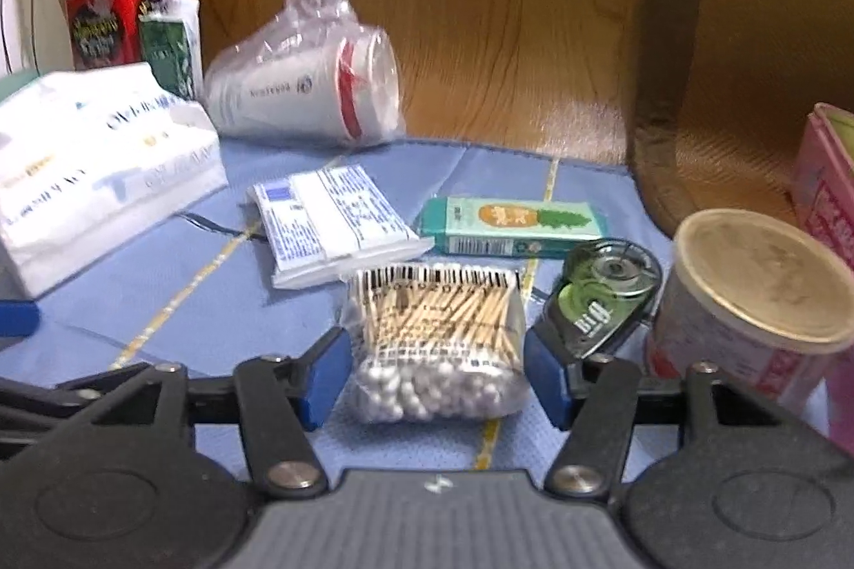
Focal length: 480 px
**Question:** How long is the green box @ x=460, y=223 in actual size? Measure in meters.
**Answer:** About 0.095 m, I think.

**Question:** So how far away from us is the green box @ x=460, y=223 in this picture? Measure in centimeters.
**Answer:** 24.4 cm or so.

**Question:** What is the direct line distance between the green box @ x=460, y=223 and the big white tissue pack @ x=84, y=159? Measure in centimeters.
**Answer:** approx 21.1 cm

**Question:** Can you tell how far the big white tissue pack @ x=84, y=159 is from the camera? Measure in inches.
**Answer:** Around 8.3 in.

